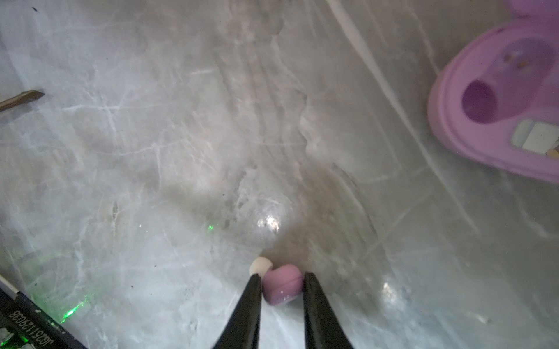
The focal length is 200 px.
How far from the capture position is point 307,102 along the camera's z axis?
91 millimetres

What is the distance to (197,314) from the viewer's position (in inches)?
4.78

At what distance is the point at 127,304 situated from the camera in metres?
0.136

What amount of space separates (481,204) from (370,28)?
0.264ft

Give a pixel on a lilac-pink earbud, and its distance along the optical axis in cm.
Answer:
(283,288), 9.0 cm

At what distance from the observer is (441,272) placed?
0.279 feet

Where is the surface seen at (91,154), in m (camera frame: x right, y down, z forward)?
(-0.122, -0.012, 0.128)

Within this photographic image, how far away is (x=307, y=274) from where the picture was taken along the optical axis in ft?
0.307

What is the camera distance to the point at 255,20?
9.3 cm

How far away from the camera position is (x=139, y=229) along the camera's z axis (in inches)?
4.93

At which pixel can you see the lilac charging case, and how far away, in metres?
(502, 112), 0.065 metres

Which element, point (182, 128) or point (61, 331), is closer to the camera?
point (182, 128)

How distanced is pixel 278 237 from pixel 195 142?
6.6cm

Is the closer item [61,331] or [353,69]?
[353,69]

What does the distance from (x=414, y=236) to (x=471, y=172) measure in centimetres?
3.3

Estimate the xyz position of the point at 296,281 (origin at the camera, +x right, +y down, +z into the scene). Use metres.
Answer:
(0.008, 0.048, 0.092)

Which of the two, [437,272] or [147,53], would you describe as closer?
[437,272]

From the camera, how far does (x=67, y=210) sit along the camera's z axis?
0.461 ft

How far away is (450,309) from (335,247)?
5.4 cm
